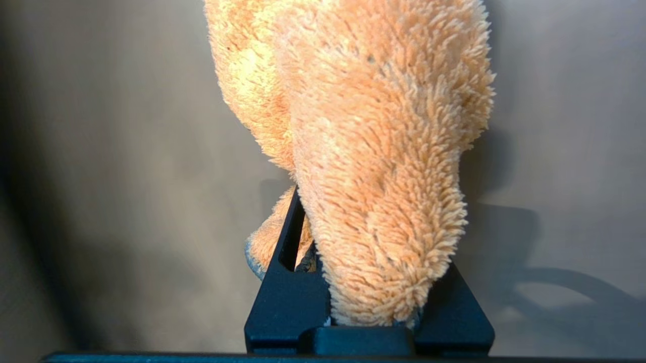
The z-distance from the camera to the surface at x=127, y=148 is 13.8 cm.
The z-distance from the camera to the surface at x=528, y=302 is 10.6 cm.
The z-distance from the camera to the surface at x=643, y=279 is 8.9 cm.
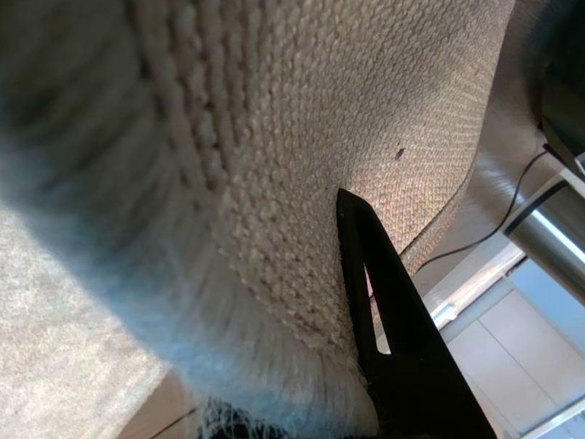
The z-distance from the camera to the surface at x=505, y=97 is 55.6 cm.
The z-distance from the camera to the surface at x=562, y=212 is 116.7 cm.
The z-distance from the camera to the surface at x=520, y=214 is 121.8 cm.
